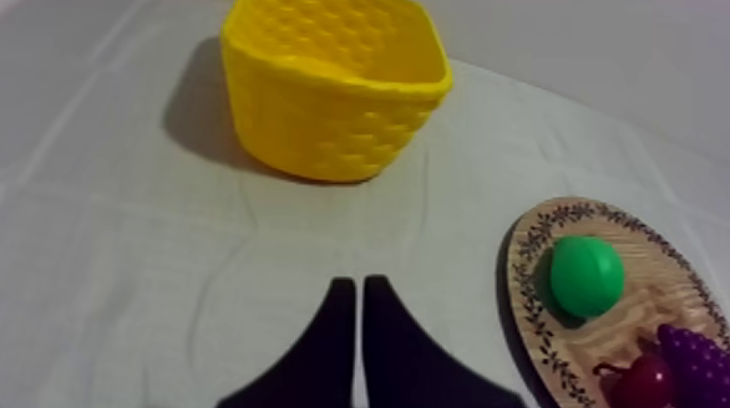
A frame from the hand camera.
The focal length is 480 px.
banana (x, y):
not in the image
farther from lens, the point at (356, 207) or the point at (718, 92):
point at (718, 92)
